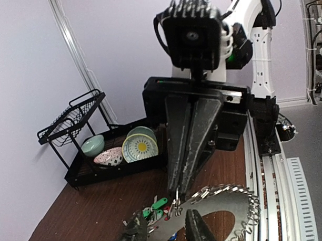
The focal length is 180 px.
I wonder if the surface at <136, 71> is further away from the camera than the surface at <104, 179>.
Yes.
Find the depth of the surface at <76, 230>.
Approximately 43.6 cm.
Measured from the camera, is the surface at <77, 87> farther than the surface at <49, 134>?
Yes.
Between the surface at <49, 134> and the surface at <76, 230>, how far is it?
Approximately 35.1 cm.
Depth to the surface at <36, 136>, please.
Approximately 58.7 cm.
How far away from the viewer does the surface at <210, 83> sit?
Approximately 15.1 cm.
